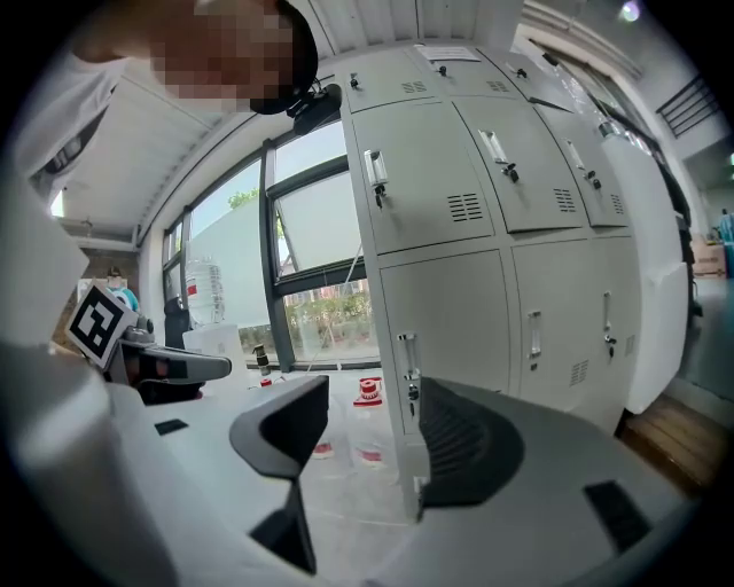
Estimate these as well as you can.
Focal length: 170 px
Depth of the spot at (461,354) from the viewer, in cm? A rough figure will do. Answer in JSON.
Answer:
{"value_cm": 33}
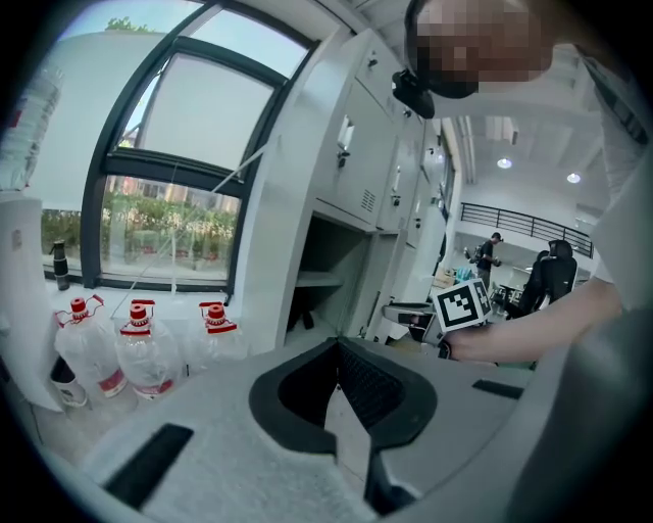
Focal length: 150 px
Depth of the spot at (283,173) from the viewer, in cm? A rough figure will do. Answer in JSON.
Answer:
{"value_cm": 47}
